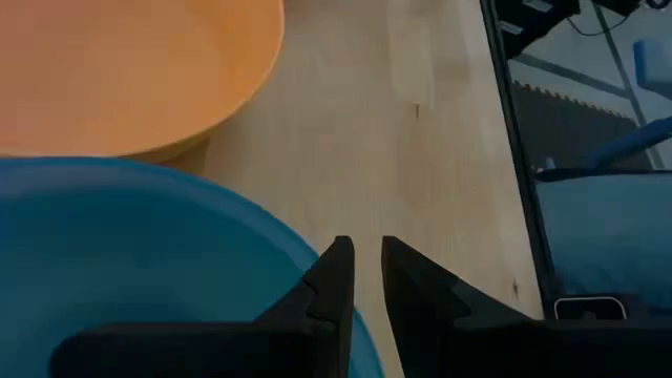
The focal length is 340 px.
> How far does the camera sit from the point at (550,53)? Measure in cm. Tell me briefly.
The range from the camera to the point at (550,53) is 168.2 cm.
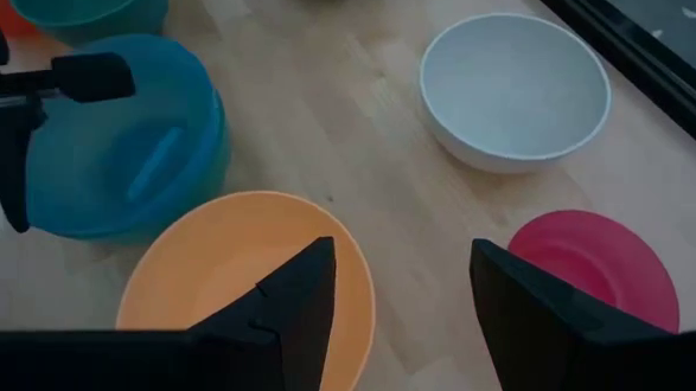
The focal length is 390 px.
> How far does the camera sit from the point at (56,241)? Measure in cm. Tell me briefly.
The range from the camera to the point at (56,241) is 35.1 cm.
